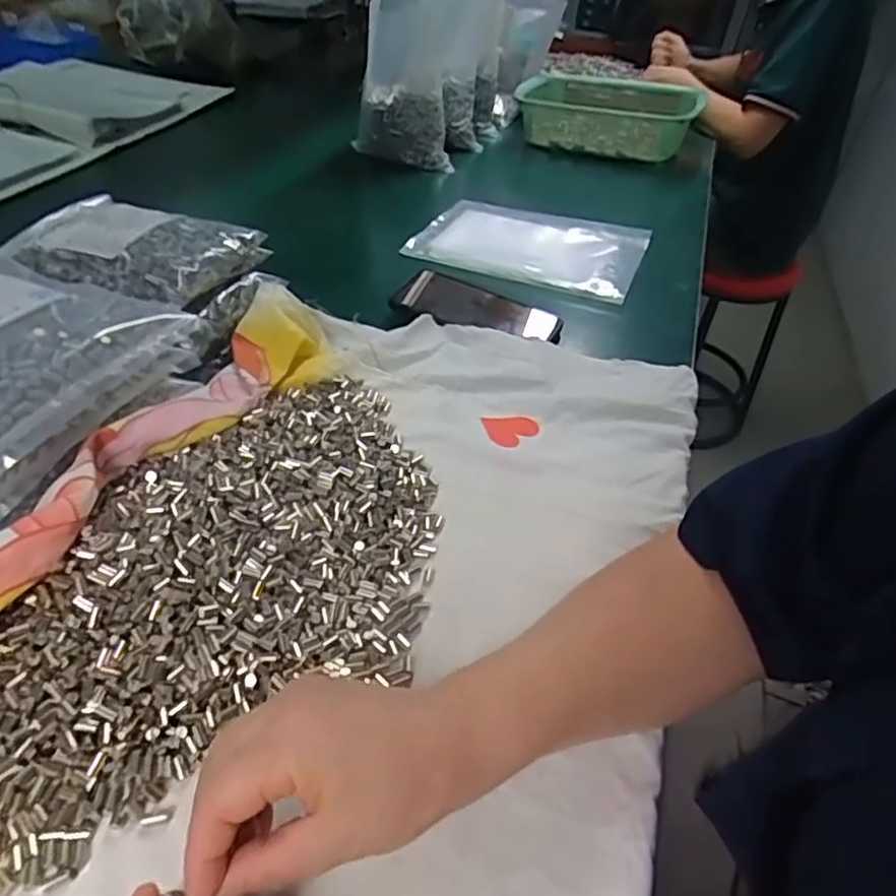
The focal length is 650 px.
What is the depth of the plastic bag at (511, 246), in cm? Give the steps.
Edge pixels: (413, 235), (636, 272)
True size ≈ 27.5 cm
Size in the image = √((636 − 413)² + (272 − 235)²) = 226 px
Distance = focal length × true size / size in the image = 650 × 27.5 / 226 = 79.1 cm
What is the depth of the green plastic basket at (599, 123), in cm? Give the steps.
Edge pixels: (515, 92), (699, 115)
True size ≈ 31.6 cm
Size in the image = √((699 − 515)² + (115 − 92)²) = 185 px
Distance = focal length × true size / size in the image = 650 × 31.6 / 185 = 111.0 cm
